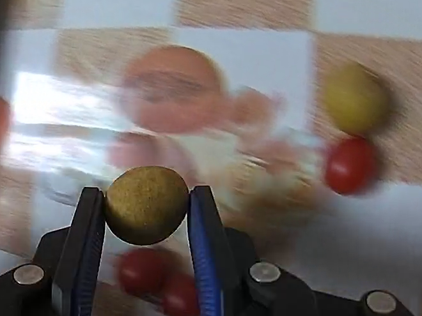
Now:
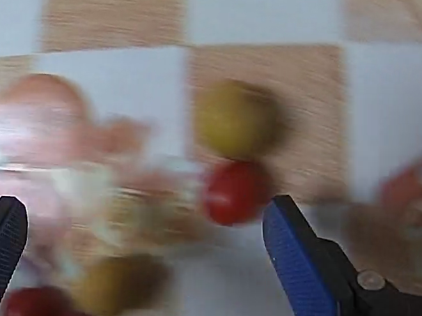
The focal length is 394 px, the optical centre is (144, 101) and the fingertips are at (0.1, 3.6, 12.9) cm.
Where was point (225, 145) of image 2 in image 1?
[348, 121]
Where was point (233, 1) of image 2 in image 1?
out of view
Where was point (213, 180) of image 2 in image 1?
[334, 152]
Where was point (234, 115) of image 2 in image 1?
[358, 94]
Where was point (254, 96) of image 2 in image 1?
[375, 80]
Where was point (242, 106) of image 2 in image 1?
[365, 88]
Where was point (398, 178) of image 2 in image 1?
out of view
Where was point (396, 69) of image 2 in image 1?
out of view
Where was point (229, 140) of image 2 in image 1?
[353, 116]
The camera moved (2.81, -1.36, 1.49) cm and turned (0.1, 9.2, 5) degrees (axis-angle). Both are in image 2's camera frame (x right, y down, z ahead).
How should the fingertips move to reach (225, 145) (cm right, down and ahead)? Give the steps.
Same point in image 1: (348, 121)
Lens distortion: too large to triangulate
Depth ≈ 13.1 cm
Right of the camera = (x − centre x) × depth / focal length = (225 − 144) × 13.1 / 394 = 2.7 cm
Down from the camera = (y − centre y) × depth / focal length = (145 − 101) × 13.1 / 394 = 1.5 cm
From the fingertips = (right, down, depth) − fingertips = (2.7, 1.5, 13.1) − (0.1, 3.6, 12.9) = (2.6, -2.1, 0.2) cm
Between the fingers? no
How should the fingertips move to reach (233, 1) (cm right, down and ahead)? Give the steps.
Same point in image 1: out of view, so can't triangulate
Depth ≈ 15.6 cm
Right of the camera ≈ 3.7 cm
Down from the camera ≈ -4.1 cm
From the fingertips = (right, down, depth) − fingertips = (3.7, -4.1, 15.6) − (0.1, 3.6, 12.9) = (3.6, -7.7, 2.7) cm
Between the fingers? no
